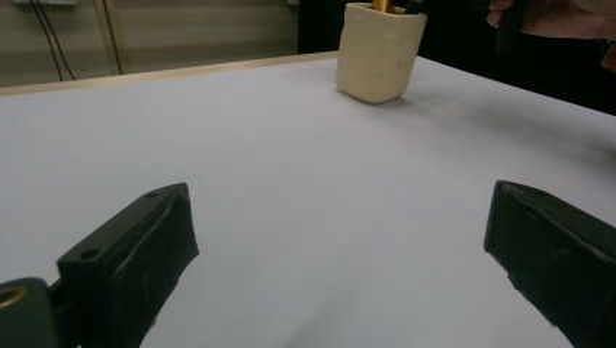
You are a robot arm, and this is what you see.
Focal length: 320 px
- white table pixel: (291, 180)
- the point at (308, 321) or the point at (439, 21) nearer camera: point at (308, 321)
